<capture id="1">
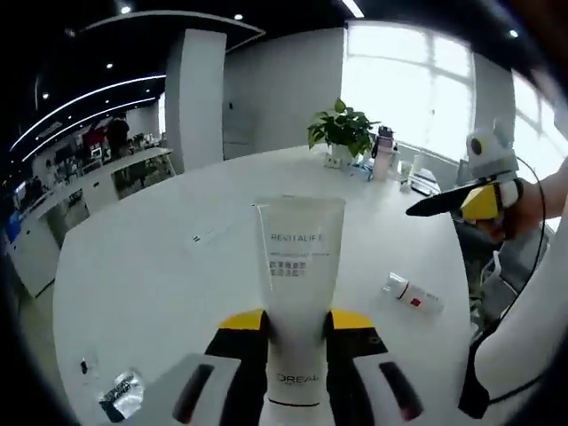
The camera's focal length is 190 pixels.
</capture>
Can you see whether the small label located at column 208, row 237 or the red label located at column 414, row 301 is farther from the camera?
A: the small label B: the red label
A
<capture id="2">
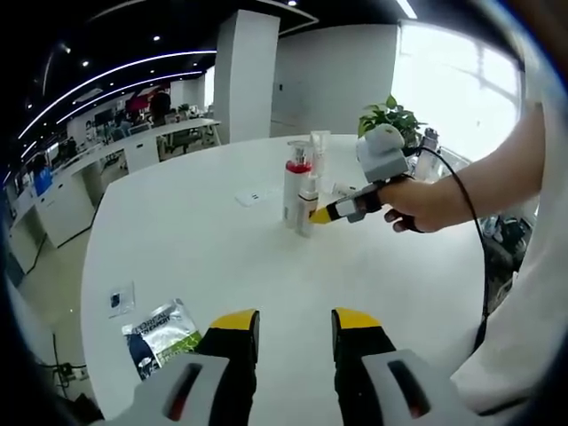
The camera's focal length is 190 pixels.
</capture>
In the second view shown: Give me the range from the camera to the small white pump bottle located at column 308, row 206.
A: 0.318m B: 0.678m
A
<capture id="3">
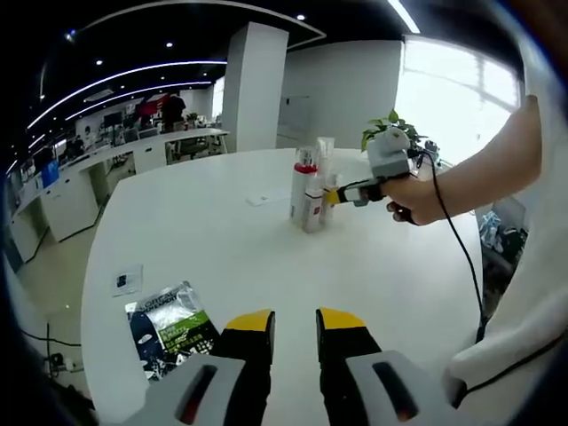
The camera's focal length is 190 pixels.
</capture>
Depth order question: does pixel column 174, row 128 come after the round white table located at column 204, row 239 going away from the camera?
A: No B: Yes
B
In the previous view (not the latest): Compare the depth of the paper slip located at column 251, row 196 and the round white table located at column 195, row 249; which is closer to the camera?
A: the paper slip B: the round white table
B
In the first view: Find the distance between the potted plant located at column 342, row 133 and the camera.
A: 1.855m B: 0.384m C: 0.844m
C
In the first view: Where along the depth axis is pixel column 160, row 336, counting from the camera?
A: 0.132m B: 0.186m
B
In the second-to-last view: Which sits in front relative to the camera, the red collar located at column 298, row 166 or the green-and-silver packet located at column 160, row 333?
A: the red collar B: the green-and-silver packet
B
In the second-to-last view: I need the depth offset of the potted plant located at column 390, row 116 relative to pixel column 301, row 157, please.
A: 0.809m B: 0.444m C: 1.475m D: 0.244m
B
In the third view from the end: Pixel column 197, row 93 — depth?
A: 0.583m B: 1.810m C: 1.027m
B
